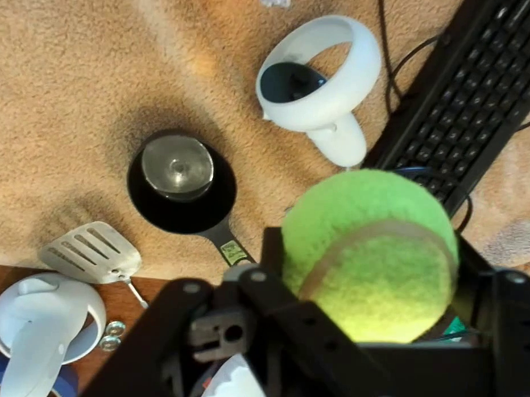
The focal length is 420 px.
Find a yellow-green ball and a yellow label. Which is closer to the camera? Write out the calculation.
Yellow-green ball: pixel (382, 294), depth ≈ 13.5 cm
Yellow label: pixel (231, 250), depth ≈ 37.6 cm
Depths: 13.5 < 37.6
Closer: yellow-green ball
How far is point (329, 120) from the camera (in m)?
0.283
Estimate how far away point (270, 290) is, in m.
0.114
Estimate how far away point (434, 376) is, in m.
0.087
